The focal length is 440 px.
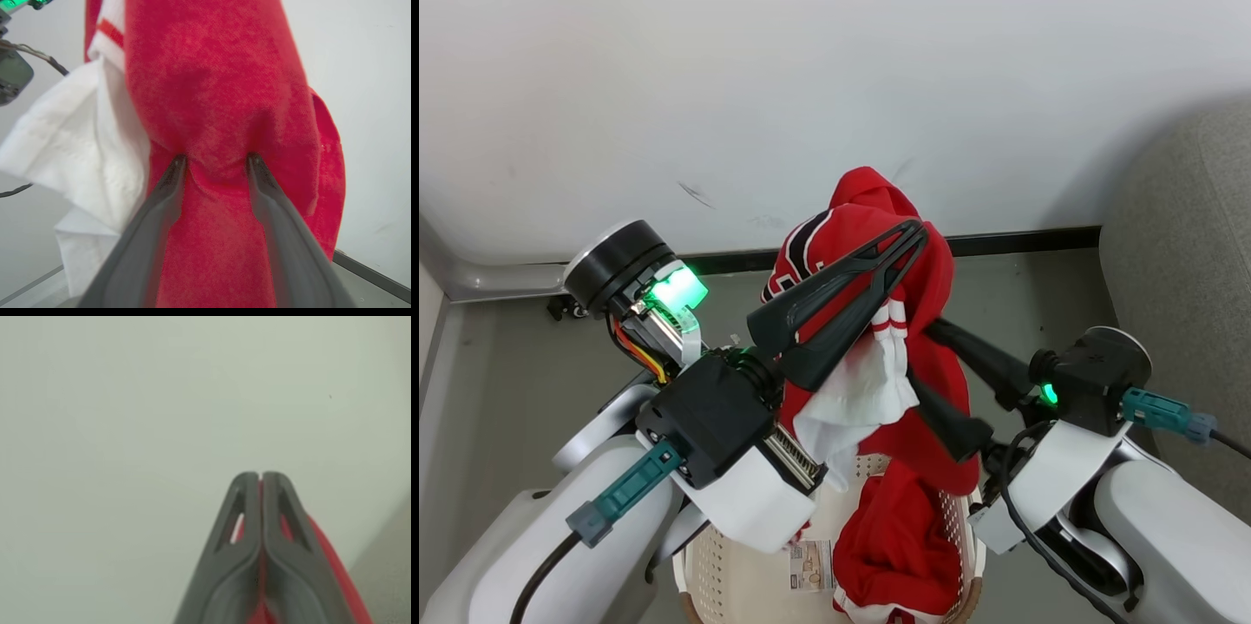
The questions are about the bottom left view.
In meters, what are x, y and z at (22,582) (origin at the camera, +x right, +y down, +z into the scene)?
(-0.182, 0.112, 0.485)

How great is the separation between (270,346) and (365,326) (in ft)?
0.902

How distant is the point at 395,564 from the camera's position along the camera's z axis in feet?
2.232

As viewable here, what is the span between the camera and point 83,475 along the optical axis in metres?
0.526

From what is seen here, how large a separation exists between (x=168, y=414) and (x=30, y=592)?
256mm

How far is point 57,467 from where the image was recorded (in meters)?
0.512

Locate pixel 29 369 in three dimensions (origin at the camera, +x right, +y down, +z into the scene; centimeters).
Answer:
(-19.0, -11.0, 49.9)

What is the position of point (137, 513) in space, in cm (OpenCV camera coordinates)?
(-7.9, 5.2, 55.8)

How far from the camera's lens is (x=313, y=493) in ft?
2.366

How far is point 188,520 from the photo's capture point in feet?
1.950

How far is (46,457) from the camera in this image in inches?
19.91

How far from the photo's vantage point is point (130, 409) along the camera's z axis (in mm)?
561

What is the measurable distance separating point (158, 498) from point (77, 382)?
0.559ft

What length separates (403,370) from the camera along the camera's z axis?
90.4cm

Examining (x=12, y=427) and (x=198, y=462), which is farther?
(x=198, y=462)

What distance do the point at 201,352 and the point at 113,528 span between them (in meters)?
0.269

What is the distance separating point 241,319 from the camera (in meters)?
0.668

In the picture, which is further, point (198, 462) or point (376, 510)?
point (376, 510)

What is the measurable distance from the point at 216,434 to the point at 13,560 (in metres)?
0.290

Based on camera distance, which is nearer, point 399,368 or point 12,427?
point 12,427

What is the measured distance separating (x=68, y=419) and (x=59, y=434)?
0.063ft

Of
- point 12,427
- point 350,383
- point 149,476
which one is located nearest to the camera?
point 12,427

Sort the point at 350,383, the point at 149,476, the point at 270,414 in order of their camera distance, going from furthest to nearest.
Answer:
the point at 350,383
the point at 270,414
the point at 149,476
